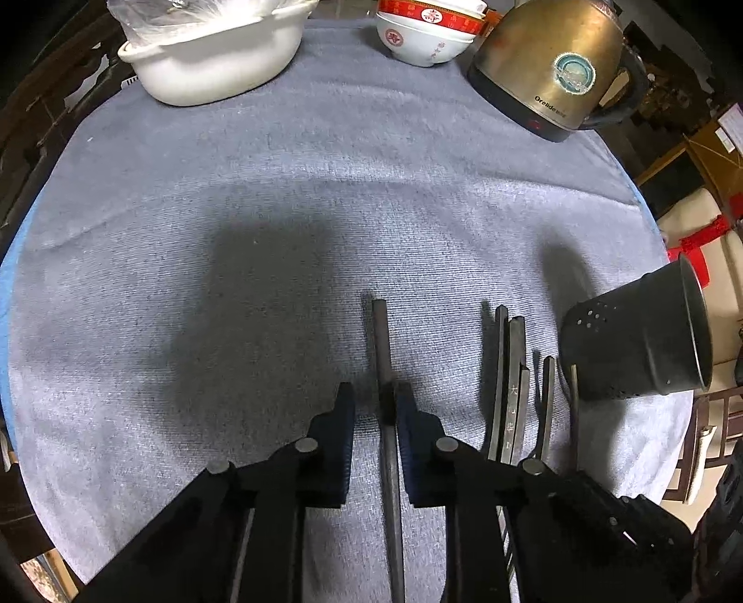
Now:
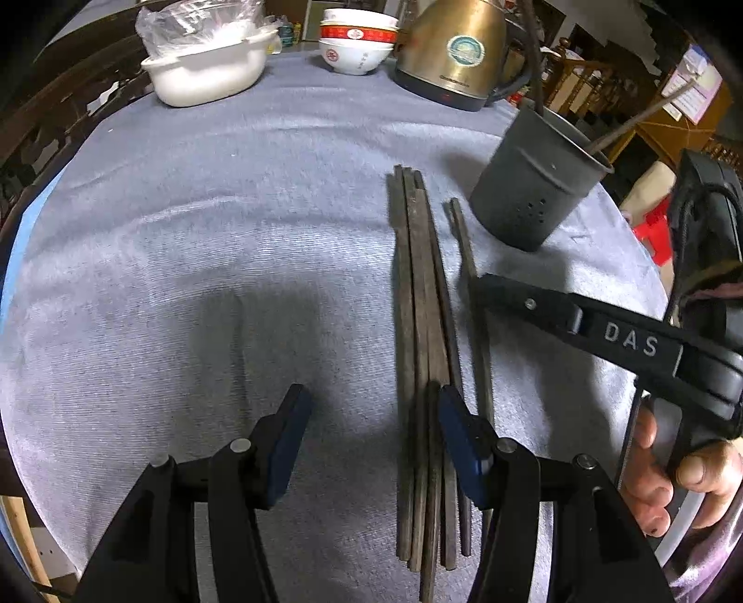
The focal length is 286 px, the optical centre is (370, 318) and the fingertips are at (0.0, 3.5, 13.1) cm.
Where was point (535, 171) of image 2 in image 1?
[643, 363]
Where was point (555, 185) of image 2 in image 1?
[653, 385]
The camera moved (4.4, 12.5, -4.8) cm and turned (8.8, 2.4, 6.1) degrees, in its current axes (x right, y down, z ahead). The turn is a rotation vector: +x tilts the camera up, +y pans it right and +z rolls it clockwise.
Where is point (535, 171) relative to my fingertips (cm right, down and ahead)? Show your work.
Same point in image 1: (643, 363)
Lens distortion: too large to triangulate
Depth by eye: about 14.6 cm
Right of the camera: about 10.8 cm
Down from the camera: about -9.6 cm
From the fingertips = (right, down, depth) - fingertips = (10.8, -9.6, 14.6) - (0.0, 3.5, 13.1) = (10.8, -13.1, 1.5) cm
Would the fingertips close on that exact spot? no
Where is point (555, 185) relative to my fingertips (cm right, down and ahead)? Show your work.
Same point in image 1: (653, 385)
Lens distortion: too large to triangulate
Depth by eye: about 14.3 cm
Right of the camera: about 12.1 cm
Down from the camera: about -8.7 cm
From the fingertips = (right, down, depth) - fingertips = (12.1, -8.7, 14.3) - (0.0, 3.5, 13.1) = (12.1, -12.2, 1.2) cm
Would the fingertips close on that exact spot? no
